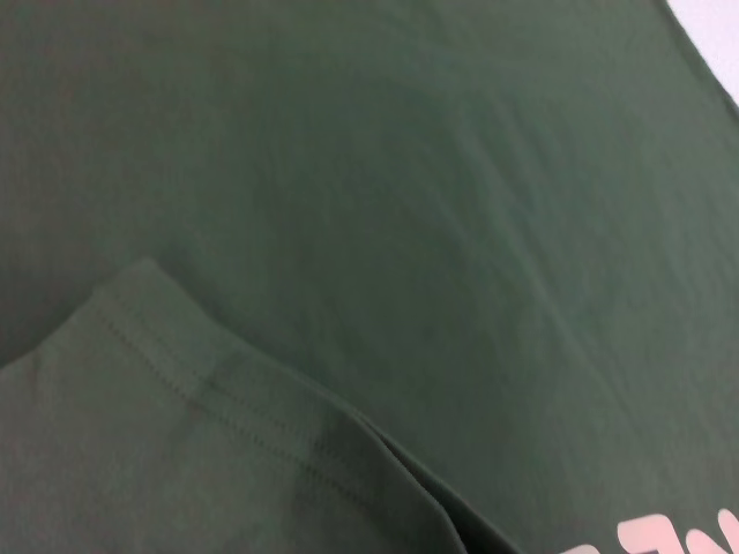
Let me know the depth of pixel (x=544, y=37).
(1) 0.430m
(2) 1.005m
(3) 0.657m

1

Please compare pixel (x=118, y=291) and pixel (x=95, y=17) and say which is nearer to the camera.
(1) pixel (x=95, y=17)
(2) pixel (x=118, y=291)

2

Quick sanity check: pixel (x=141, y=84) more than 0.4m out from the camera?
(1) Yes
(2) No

2

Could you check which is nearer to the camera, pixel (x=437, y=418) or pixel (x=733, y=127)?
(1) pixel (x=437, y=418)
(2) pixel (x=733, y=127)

1

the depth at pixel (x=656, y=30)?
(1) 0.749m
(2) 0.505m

2

